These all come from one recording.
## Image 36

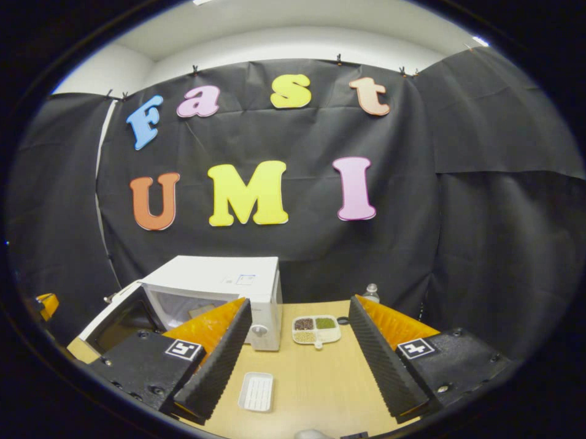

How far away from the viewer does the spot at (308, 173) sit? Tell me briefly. Roughly 83.6 centimeters.
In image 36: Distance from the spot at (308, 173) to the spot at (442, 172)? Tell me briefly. Somewhere around 66.6 centimeters.
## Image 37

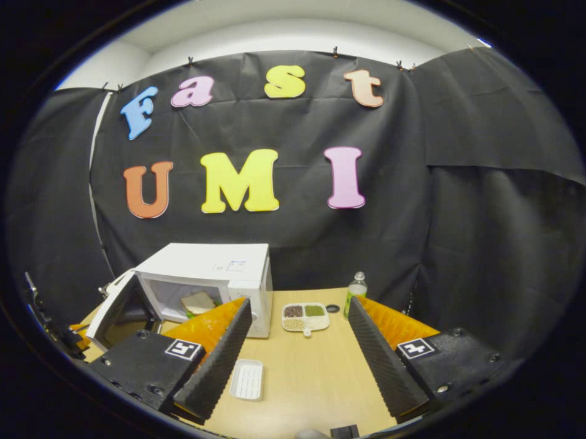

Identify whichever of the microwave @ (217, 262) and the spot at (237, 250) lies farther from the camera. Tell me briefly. Farther: the spot at (237, 250)
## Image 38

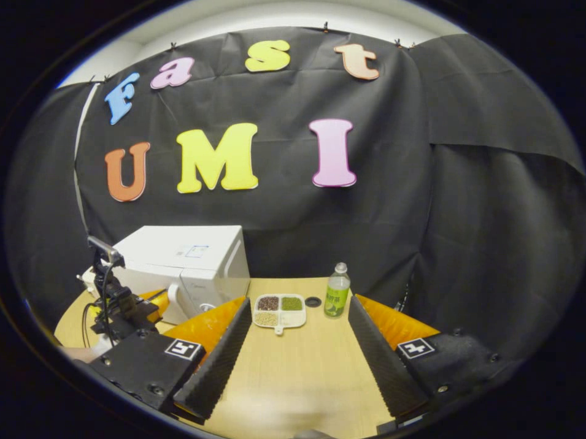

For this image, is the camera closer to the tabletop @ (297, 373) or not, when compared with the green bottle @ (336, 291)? Yes.
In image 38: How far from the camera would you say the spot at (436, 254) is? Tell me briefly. Depth: 67.3 centimeters.
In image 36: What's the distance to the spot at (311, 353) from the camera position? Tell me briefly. 45.3 centimeters from the camera.
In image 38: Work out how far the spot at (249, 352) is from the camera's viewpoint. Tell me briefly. 38.4 centimeters, roughly.
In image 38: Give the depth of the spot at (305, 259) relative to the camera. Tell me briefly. Maybe 83.5 centimeters.
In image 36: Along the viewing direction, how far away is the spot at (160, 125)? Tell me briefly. 75.4 centimeters.
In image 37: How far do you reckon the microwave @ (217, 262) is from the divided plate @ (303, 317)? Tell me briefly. 35.9 centimeters
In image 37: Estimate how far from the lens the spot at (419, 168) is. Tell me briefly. I'd say 79.7 centimeters.
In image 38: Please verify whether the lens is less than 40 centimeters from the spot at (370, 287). No.
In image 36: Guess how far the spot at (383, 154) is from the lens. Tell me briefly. 77.8 centimeters or so.
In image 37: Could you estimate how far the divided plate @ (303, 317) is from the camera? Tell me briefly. 60.0 centimeters from the camera.
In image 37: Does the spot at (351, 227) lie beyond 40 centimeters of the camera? Yes.
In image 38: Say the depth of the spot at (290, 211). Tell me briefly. About 77.1 centimeters.
